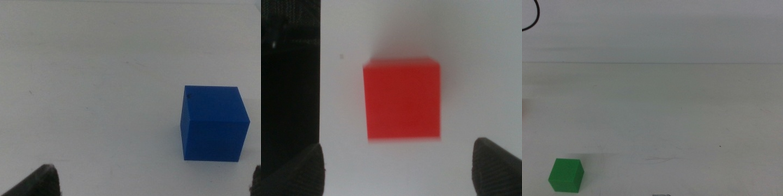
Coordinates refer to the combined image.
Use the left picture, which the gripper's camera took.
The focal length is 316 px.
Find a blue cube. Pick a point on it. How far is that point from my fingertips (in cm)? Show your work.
Where the fingertips would meet: at (157, 185), depth ≈ 11.9 cm
Blue cube: at (213, 124), depth ≈ 27.2 cm
Forward = object depth - fingertip depth = 27.2 - 11.9 = 15.3 cm
Right of the fingertips ≈ 5.6 cm
Down from the fingertips ≈ -1.1 cm
Distance = √(forward² + right² + down²) = √(15.3² + 5.6² + (-1.1)²) = 16.3 cm
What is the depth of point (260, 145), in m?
0.322
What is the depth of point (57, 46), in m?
0.468
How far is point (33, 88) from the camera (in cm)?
38.6
